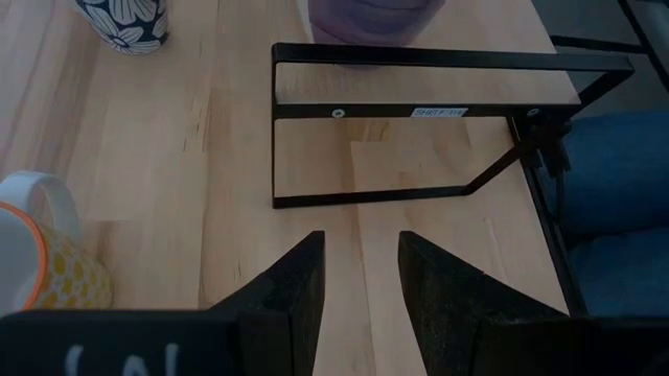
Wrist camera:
the yellow-patterned mug located at (54, 277) from gripper fingertips - 6.7in
the blue floral mug located at (129, 21) depth along approach from the gripper tips - 9.4in
the blue floral mug located at (129, 21) lateral position vs fingertips - left: 7.8in
